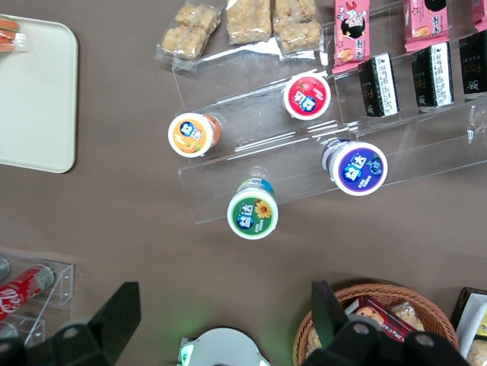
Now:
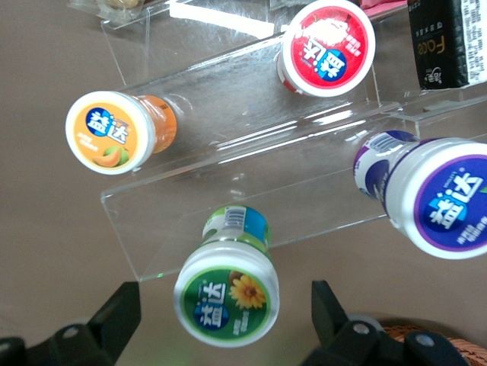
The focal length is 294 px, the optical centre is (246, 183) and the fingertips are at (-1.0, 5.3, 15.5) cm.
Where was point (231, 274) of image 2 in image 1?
[256, 200]
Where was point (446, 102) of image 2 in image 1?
[376, 124]
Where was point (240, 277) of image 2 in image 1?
[260, 201]
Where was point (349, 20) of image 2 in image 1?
[317, 83]
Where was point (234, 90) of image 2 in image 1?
[256, 113]
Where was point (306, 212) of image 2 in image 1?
[295, 184]
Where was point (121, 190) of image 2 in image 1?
[190, 168]
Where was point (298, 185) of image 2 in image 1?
[291, 168]
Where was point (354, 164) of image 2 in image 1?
[322, 156]
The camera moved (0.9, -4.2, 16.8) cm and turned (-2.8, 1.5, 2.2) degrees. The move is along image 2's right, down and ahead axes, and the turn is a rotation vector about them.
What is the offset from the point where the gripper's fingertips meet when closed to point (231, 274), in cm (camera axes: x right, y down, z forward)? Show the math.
Same point in image 1: (256, 200)
Lens distortion: small
Without the rotation = (256, 200) rotated by (2.8, -1.5, -2.2) degrees = (249, 185)
Shift in y = 185 - 274 = -89 px
Pixels from centre = 185 - 183 = 2 px
Depth = (focal length × move down - pixels from centre × move ahead) / shift = (294 × (-4.2) - 2 × 16.8) / (-89) = (-1234.8 - 33.6) / (-89) = -1268.4 / (-89) = 14.3 cm
Right of the camera = (x - centre x) × depth / focal length = (231 - 246) × 14.3 / 294 = -0.7 cm
Down from the camera = (y - centre y) × depth / focal length = (274 - 183) × 14.3 / 294 = 4.4 cm
Offset = (right, down, depth) - fingertips = (-0.7, 4.4, 14.3) - (-1.0, 5.3, 15.5) = (0.3, -0.9, -1.2) cm
Between the fingers? maybe
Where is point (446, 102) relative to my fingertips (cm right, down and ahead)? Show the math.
Same point in image 1: (376, 124)
Lens distortion: small
Without the rotation = (376, 124) rotated by (2.8, -1.5, -2.2) degrees = (366, 105)
Shift in x = 366 - 446 = -80 px
Pixels from centre = 366 - 246 = 120 px
Depth = (focal length × move right - pixels from centre × move ahead) / shift = (294 × 0.9 - 120 × 16.8) / (-80) = (264.6 - 2016) / (-80) = -1751.4 / (-80) = 21.9 cm
Right of the camera = (x - centre x) × depth / focal length = (446 - 246) × 21.9 / 294 = 14.9 cm
Down from the camera = (y - centre y) × depth / focal length = (102 - 183) × 21.9 / 294 = -6.0 cm
Offset = (right, down, depth) - fingertips = (14.9, -6.0, 21.9) - (-1.0, 5.3, 15.5) = (15.9, -11.3, 6.4) cm
Between the fingers? no
